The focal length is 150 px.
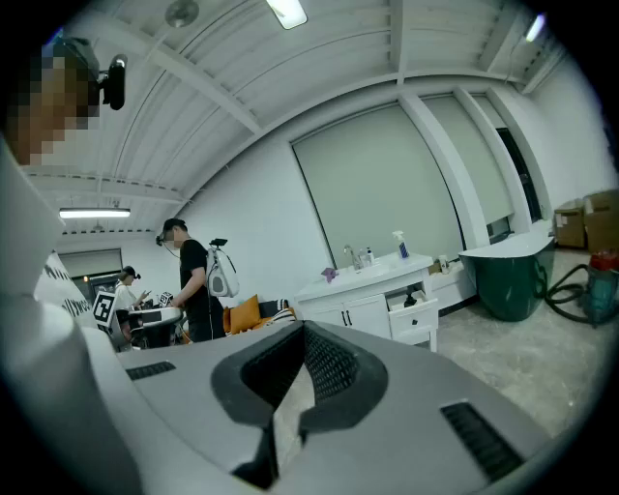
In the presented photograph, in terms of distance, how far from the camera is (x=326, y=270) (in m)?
1.443

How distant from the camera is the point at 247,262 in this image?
6.146ft

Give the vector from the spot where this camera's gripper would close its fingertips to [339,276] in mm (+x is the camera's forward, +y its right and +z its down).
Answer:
(1258, 327, 207)

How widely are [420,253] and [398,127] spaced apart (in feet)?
5.006

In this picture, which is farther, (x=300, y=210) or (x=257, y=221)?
(x=257, y=221)

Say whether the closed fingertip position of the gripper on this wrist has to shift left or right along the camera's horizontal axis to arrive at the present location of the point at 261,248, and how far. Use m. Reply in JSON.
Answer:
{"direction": "left", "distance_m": 0.550}

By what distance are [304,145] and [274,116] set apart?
52.4cm

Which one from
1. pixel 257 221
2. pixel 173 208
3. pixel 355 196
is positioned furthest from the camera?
pixel 173 208

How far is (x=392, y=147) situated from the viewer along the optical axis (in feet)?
4.397

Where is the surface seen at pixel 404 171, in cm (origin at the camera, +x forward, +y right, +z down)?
(132.9, 108.8, -86.7)

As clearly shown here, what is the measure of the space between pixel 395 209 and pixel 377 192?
26.0 centimetres

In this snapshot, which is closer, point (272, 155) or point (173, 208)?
point (272, 155)

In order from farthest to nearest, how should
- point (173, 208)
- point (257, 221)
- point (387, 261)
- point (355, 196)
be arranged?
point (173, 208) > point (257, 221) > point (355, 196) > point (387, 261)

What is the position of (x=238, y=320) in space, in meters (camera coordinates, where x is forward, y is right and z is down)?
(1.645, -0.855, 0.891)

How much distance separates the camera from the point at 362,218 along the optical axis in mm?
1528

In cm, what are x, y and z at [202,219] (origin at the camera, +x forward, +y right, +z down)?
(217.6, -177.3, -51.2)

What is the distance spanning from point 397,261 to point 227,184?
2.363 m

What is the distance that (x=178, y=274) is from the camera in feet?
7.363

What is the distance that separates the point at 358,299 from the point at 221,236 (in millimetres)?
2012

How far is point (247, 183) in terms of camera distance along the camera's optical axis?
1.807 m

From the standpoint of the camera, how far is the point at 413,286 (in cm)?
100.7

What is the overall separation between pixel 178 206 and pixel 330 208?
2781 mm

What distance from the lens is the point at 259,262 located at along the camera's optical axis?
5.908 feet

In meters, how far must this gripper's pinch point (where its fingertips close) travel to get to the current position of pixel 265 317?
1.796

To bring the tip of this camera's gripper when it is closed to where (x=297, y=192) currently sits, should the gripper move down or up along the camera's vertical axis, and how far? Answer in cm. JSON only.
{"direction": "up", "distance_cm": 69.1}

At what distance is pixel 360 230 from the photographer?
154.5 centimetres

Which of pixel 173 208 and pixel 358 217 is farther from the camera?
pixel 173 208
